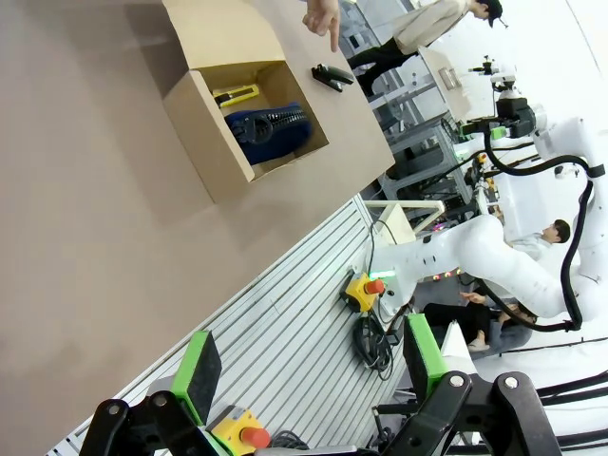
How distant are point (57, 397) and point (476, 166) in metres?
2.891

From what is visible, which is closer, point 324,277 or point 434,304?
point 324,277

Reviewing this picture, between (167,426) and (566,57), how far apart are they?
4.270 meters

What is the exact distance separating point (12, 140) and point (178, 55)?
12.57 inches

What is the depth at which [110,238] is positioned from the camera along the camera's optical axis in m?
0.373

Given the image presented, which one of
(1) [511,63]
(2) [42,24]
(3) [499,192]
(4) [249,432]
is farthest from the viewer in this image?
(1) [511,63]

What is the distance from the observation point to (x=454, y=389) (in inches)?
3.40

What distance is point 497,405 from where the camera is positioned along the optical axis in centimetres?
8.4

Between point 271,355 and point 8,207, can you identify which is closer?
point 8,207

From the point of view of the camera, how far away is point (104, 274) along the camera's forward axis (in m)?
0.357

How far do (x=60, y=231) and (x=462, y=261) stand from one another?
0.833 meters

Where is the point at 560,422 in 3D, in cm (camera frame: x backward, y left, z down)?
(-169.9, -180.9, 134.3)

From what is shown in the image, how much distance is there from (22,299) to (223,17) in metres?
0.504

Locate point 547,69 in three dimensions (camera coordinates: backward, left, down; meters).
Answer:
(-2.783, -2.624, -1.772)

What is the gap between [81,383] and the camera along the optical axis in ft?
0.979

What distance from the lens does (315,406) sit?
28.90 inches

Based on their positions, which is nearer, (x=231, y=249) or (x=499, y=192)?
(x=231, y=249)

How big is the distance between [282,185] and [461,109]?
7.553 feet

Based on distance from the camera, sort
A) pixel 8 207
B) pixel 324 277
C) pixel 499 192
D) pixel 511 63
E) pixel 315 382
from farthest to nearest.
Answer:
pixel 511 63 > pixel 499 192 > pixel 324 277 > pixel 315 382 > pixel 8 207

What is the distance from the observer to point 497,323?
2.394 meters

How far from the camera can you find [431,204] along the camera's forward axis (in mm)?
1439

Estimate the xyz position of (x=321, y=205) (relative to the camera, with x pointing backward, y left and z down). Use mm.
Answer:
(-702, -33, -56)

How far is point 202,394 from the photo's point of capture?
0.362 feet
